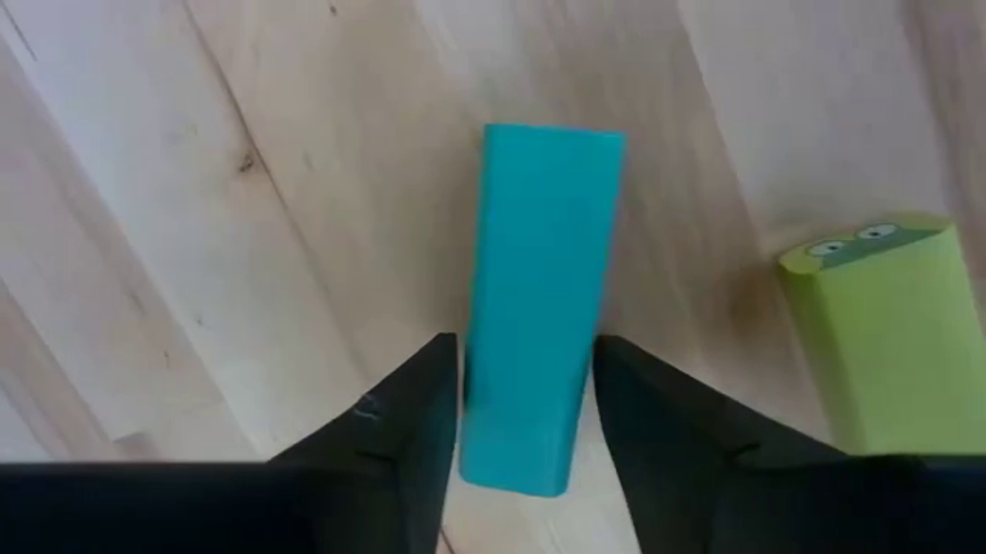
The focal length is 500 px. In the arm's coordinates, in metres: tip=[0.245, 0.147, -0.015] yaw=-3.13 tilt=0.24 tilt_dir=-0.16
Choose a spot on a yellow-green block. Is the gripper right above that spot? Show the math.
Yellow-green block: pixel (882, 300)
Where the gripper would land: (538, 359)
Offset right in the image: about 0.055 m
Offset up in the image: about 0.023 m
Image right, in the arm's axes = (cos(yaw), sin(yaw)) = (cos(-3.13), sin(-3.13)) = (-1.000, -0.012)
Image up, in the arm's axes = (-sin(yaw), cos(yaw)) = (0.012, -1.000)
Move = offset right * image right + offset up * image up = 0.055 * (-1.000, -0.012) + 0.023 * (0.012, -1.000) = (-0.055, -0.024) m
New position = tip + move = (0.245, 0.147) + (-0.055, -0.024) = (0.190, 0.123) m
Length of the move = sqrt((-0.055)^2 + (-0.024)^2) = 0.060 m
Lined up (within 0.02 m)? 0.060 >= 0.02, so no
